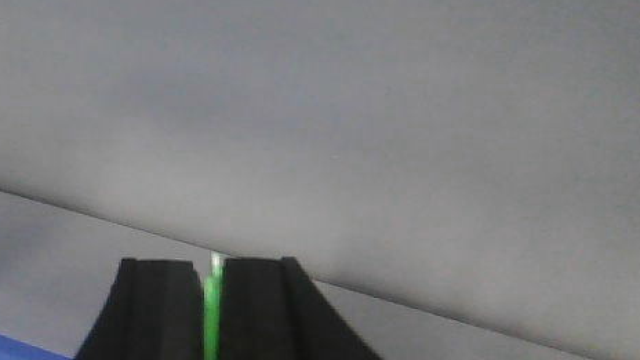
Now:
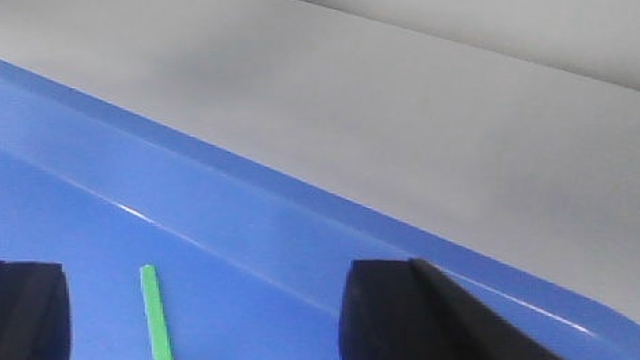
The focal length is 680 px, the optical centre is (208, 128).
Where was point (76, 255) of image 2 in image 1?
out of view
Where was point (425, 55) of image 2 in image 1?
[126, 241]
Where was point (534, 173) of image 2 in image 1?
hidden
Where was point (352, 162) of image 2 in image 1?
[59, 322]
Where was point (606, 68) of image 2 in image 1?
[241, 245]
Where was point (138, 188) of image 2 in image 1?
out of view
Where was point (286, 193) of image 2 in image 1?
out of view
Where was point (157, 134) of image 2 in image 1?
out of view
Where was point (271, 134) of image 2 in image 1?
[2, 307]
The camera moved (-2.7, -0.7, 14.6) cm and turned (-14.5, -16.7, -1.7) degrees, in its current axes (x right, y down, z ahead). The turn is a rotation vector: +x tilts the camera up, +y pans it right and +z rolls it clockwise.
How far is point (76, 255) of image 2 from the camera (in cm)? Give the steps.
Same point in image 1: out of view, so can't triangulate
Depth ≈ 24.4 cm
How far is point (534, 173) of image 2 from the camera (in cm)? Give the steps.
Same point in image 1: hidden, so can't triangulate
Depth ≈ 28.5 cm
